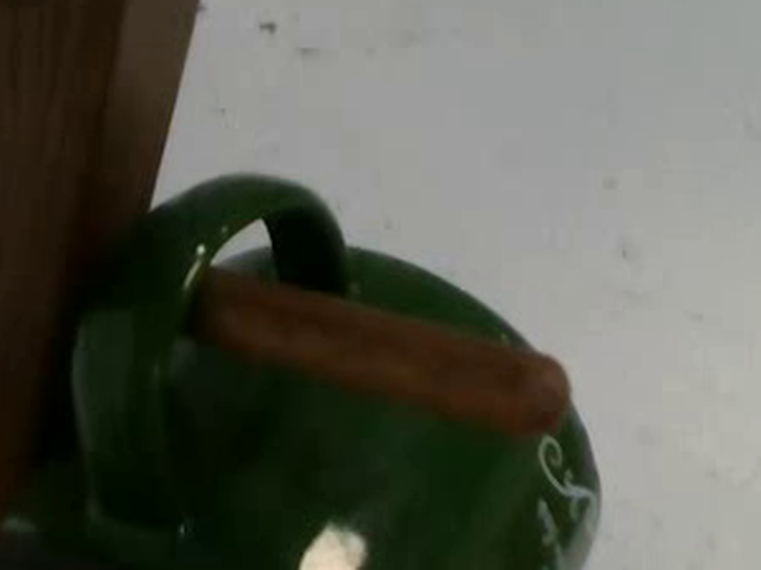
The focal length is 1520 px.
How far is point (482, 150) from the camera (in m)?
0.399
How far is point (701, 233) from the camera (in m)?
0.401
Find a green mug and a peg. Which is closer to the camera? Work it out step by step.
Green mug: at (311, 543), depth ~ 19.3 cm
Peg: at (374, 356), depth ~ 17.0 cm
Compare the depths: 17.0 < 19.3
Answer: peg
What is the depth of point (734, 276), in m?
0.397
